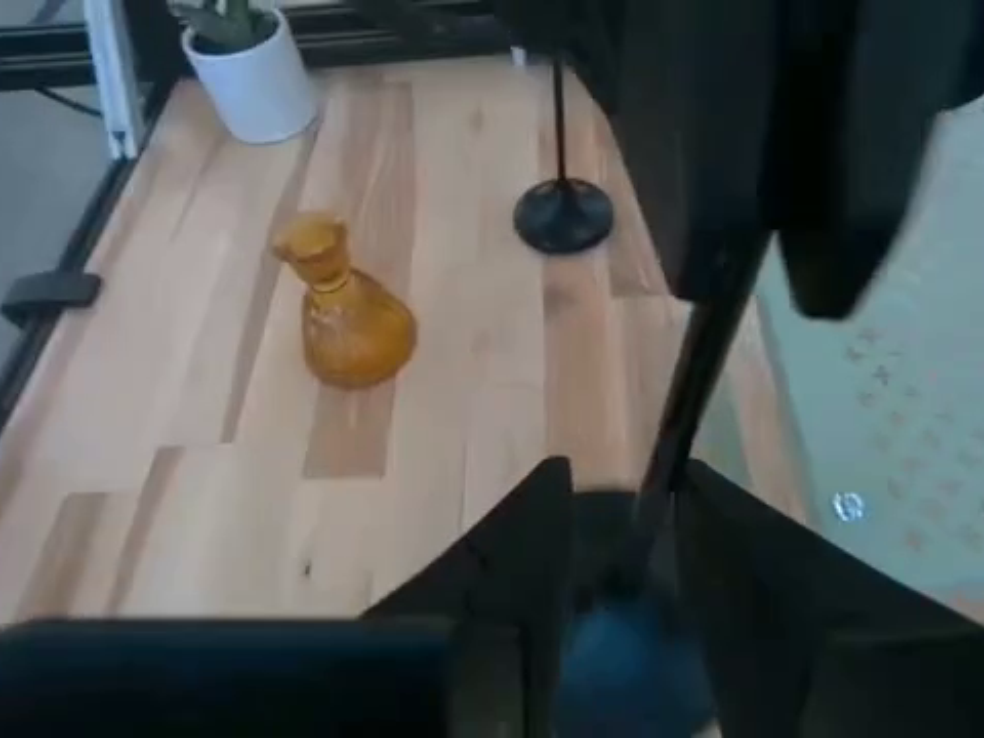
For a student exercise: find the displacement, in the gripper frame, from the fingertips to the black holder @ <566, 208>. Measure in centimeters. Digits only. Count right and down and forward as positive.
-0.7, -0.3, 36.0
